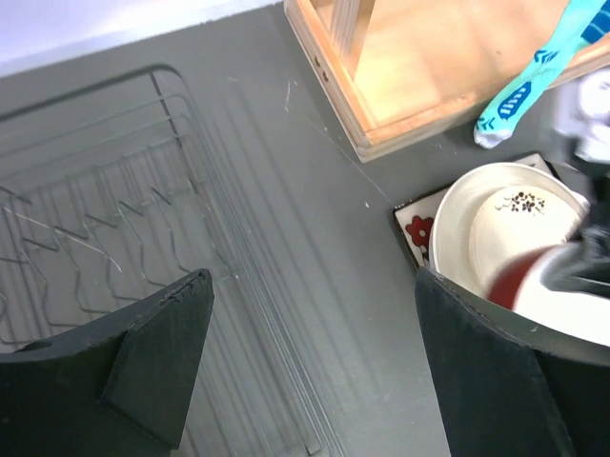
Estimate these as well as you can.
Prompt: In image terms, is the bowl at <469, 228> left of the end effector?
Response: nope

Prompt: hmm, the square flowered plate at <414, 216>... left of my hand or right?
Response: right

Prompt: What's the approach-axis offset to the bowl at <469, 228> from the fingertips in cm? No need to be exact.
Response: 17

Prompt: Tell me how much farther the gripper must advance to line up with the square flowered plate. Answer in cm. No need to be exact.
Response: 20

